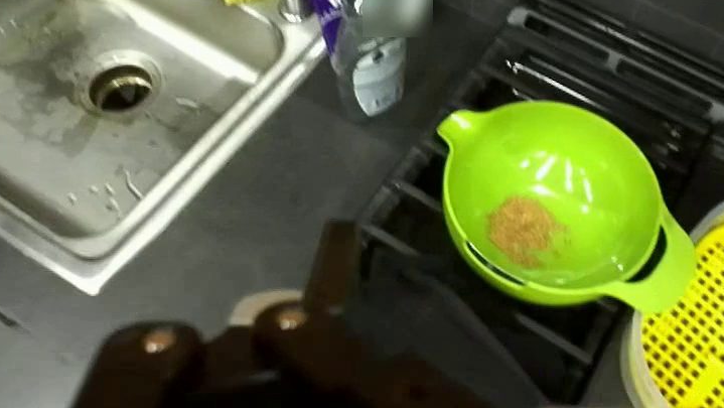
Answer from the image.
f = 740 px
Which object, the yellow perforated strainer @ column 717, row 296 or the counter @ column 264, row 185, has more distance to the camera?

The counter, by depth.

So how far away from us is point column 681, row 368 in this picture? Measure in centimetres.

60.8 cm or so.

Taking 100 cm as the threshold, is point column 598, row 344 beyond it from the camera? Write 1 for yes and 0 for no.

0

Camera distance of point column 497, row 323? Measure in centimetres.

Close to 65.1 cm.

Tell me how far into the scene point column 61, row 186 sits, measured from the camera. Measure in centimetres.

About 94.7 cm.

